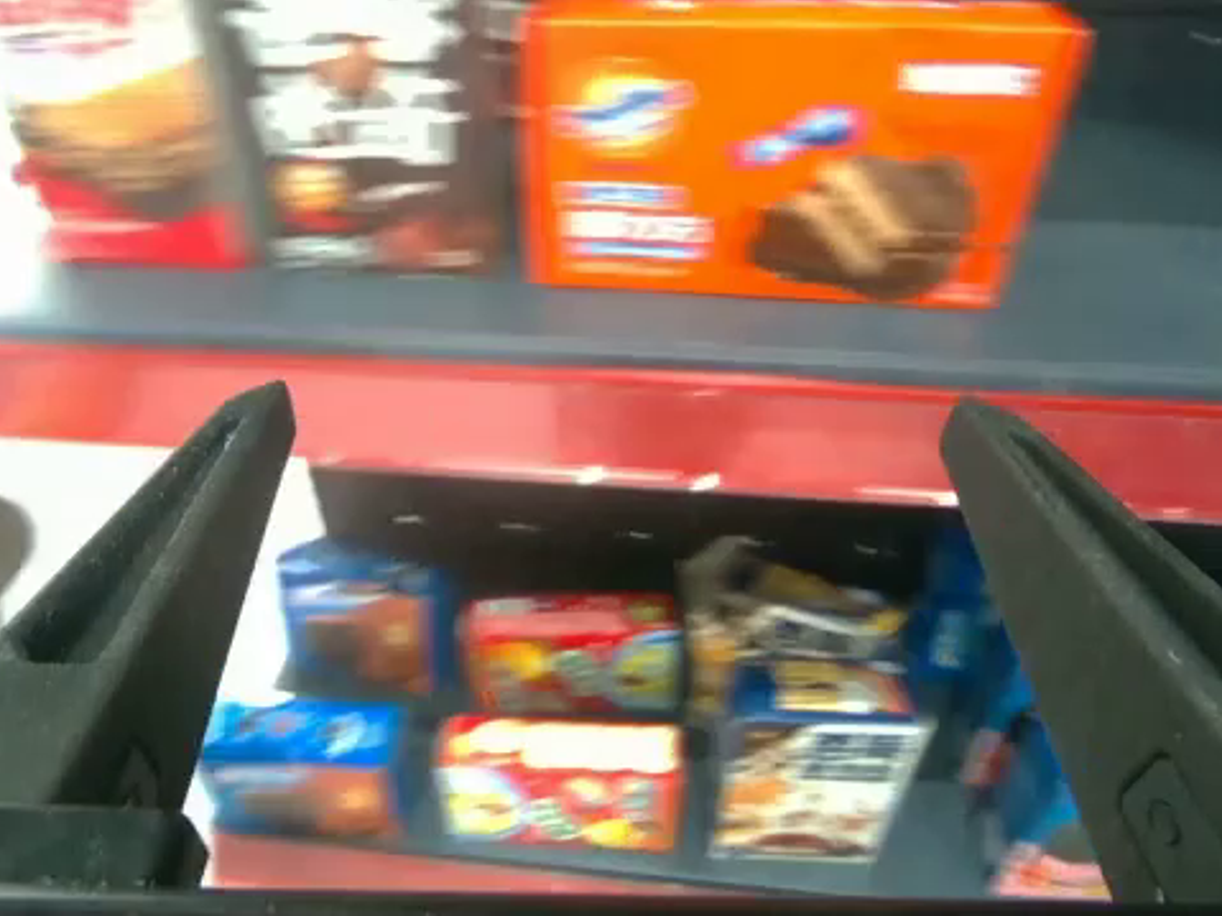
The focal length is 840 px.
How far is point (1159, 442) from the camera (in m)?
0.268
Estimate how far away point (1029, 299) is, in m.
0.315
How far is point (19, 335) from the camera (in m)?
0.307
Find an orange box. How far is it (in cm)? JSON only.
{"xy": [787, 149], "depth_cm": 27.6}
